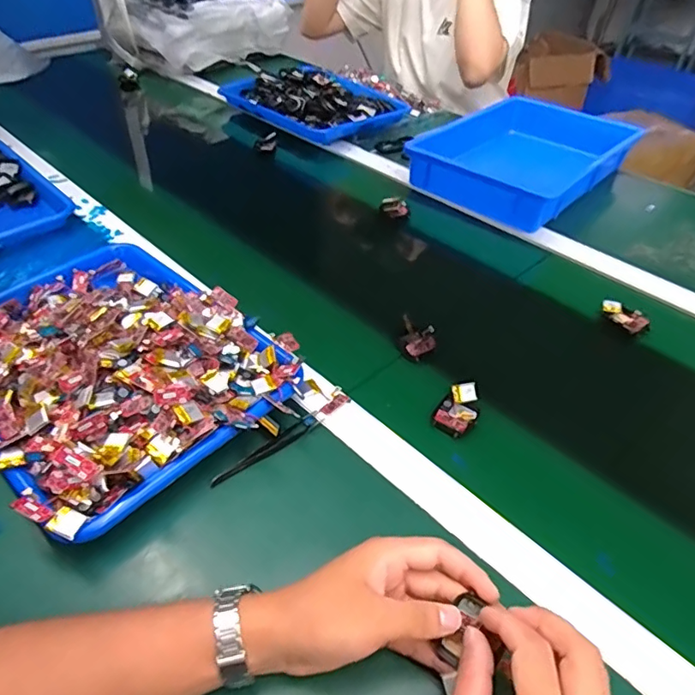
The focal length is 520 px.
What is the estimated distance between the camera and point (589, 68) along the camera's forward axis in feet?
7.463

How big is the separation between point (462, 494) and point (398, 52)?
3.460 feet

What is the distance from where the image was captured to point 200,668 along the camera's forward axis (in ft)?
0.952

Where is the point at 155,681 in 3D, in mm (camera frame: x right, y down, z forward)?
(-108, 188, 280)

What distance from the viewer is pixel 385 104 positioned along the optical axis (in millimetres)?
985

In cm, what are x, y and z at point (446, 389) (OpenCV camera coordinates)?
(9.6, 4.2, 51.2)

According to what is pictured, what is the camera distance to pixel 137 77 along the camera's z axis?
1.152 meters

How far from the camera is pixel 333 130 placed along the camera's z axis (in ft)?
3.005

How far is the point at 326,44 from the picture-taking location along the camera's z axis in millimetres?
1277

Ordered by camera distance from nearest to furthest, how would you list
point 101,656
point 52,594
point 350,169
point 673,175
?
point 101,656 < point 52,594 < point 350,169 < point 673,175

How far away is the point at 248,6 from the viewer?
1151mm

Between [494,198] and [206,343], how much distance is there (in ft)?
1.531

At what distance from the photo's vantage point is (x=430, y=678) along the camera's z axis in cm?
32.5

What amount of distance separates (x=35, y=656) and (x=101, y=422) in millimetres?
174

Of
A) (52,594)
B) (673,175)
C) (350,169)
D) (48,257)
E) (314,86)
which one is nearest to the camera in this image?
(52,594)

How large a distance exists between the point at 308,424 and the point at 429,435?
113mm

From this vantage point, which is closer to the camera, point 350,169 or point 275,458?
point 275,458

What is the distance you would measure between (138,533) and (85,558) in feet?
0.141

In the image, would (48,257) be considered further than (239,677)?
Yes

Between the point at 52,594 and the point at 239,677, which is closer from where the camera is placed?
the point at 239,677

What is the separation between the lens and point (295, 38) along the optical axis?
4.108 ft

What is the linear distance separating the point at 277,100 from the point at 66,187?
40.2 centimetres

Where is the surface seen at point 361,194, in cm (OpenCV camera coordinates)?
(2.5, -28.7, 101.5)
